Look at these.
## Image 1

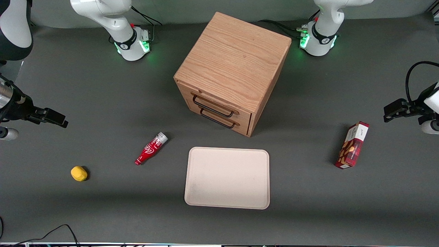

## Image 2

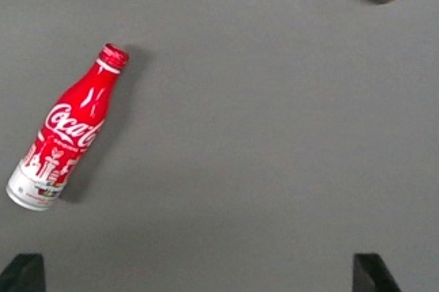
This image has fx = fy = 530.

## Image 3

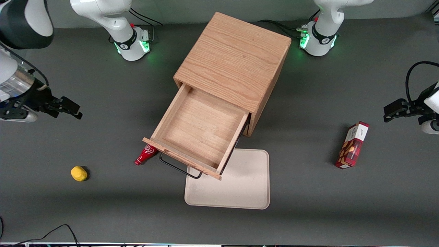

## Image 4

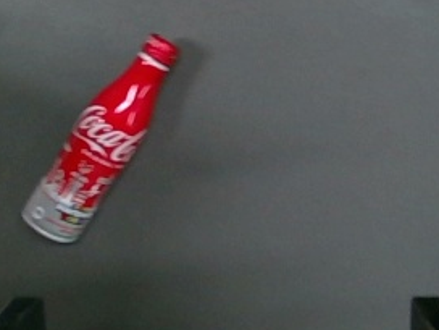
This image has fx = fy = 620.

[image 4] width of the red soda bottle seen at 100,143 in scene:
5.3 cm
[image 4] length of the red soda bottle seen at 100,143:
19.5 cm
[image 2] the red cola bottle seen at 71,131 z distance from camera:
53.2 cm
